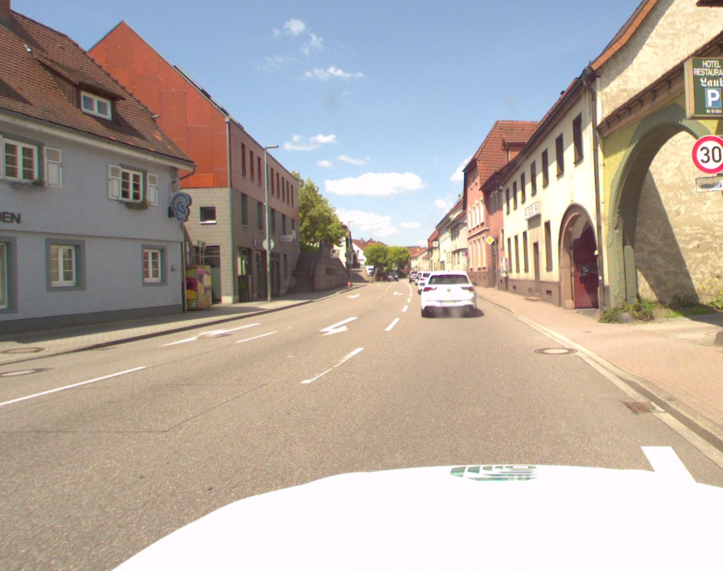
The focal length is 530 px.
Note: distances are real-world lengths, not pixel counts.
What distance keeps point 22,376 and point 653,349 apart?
10.5 meters

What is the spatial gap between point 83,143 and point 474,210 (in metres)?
29.1

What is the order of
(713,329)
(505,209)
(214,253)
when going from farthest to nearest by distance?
(214,253)
(505,209)
(713,329)

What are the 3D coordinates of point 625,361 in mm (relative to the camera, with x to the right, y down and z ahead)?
(3981, 1144, 7396)

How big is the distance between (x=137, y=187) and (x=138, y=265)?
8.73ft

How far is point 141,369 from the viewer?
9.79m

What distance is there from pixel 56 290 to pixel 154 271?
4262 mm

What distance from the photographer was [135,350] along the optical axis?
534 inches

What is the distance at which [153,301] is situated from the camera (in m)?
21.4

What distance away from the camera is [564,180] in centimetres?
1591

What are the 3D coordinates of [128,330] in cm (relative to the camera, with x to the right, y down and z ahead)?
(-641, 125, 1754)

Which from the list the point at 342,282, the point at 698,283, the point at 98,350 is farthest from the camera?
the point at 342,282

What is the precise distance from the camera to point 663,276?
1218cm

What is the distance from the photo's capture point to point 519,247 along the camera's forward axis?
79.1 feet

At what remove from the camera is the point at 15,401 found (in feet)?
26.1

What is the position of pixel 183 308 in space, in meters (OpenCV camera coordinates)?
(-6.55, 0.85, 23.10)

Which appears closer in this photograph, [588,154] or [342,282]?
[588,154]

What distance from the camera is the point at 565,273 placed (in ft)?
54.7

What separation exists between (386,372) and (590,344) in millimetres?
4028

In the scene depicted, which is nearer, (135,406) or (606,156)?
(135,406)

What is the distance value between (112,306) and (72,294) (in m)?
1.46

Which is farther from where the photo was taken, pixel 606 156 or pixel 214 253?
pixel 214 253

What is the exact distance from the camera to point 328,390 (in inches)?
272
